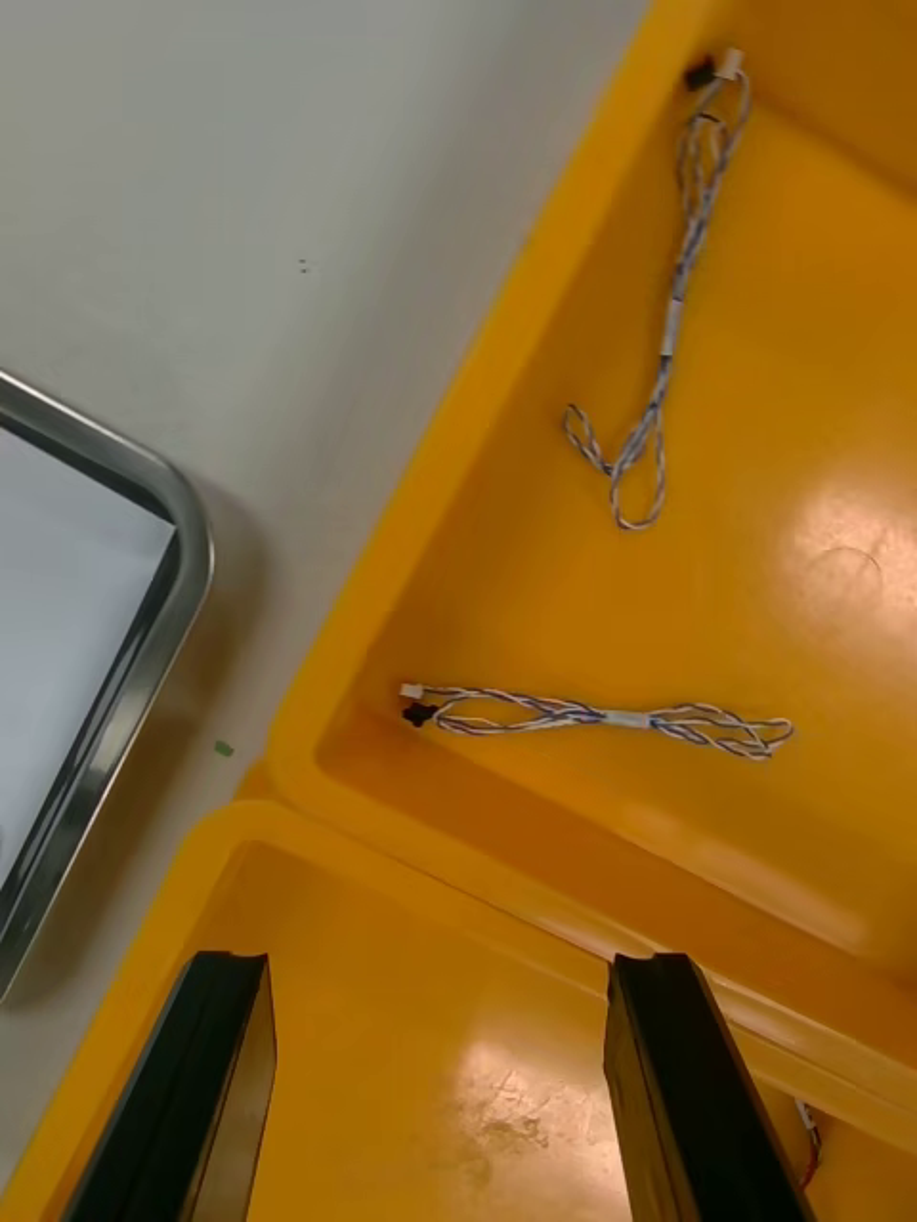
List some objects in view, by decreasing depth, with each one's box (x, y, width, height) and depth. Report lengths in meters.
yellow plastic bin: [0, 802, 630, 420], 0.337 m
twisted wire cable bundle: [401, 684, 392, 76], 0.307 m
yellow plastic bin: [267, 0, 650, 1151], 0.296 m
white paper sheet: [0, 430, 174, 456], 0.293 m
metal tray: [0, 370, 212, 631], 0.268 m
twisted wire cable bundle: [564, 52, 187, 479], 0.265 m

